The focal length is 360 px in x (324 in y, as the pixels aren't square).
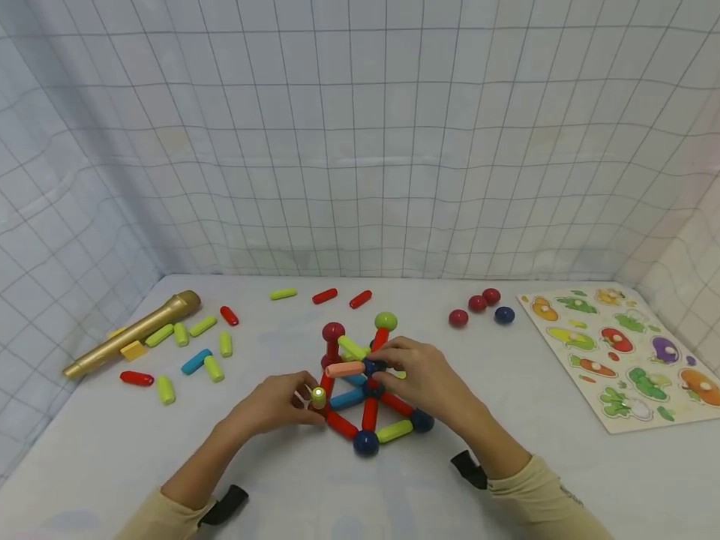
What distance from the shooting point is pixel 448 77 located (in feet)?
1.572

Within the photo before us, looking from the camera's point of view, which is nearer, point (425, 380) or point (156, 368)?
point (425, 380)

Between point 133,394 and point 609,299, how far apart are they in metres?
0.861

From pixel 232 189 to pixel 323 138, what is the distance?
0.191 meters

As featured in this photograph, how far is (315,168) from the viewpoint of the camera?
1.890ft

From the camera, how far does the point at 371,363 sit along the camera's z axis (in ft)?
1.569

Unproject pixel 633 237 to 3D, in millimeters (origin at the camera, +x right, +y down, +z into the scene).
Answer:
(505, -67, 651)

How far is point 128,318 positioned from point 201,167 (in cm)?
36.0

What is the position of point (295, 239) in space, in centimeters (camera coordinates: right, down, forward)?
(-12.2, -6.5, 68.5)

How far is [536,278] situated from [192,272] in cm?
73.3

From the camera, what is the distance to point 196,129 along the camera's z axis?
549mm

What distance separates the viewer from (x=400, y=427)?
49.1cm

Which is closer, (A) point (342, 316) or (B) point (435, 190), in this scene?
(B) point (435, 190)

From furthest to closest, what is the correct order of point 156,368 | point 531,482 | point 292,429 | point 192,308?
point 192,308, point 156,368, point 292,429, point 531,482

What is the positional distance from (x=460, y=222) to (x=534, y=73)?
0.261 meters

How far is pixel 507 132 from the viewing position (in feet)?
1.746

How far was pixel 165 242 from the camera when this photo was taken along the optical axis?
0.723 m

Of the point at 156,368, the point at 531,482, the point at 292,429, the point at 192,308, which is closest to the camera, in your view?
the point at 531,482

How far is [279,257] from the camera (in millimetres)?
730

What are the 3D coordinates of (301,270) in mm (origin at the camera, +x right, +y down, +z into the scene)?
(-124, 1, 759)

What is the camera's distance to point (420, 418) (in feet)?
1.651

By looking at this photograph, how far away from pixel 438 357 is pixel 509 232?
1.196 ft

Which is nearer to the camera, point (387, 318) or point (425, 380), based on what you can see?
point (425, 380)
